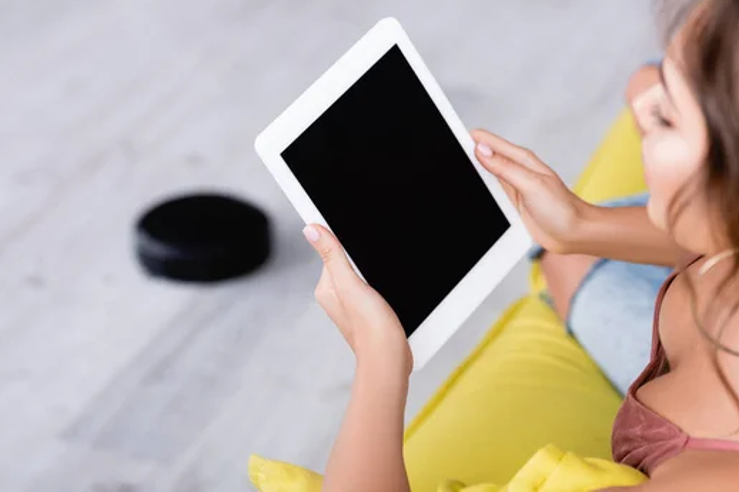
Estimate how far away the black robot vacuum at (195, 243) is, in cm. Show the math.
Opposite edges: (134, 237), (271, 237)
Real size ≈ 17.1 cm
Size in the image = 271 - 134 = 137 px
Focal length ≈ 1950 px
Depth = focal length × real size / size in the image = 1950 × 17.1 / 137 = 243.4 cm
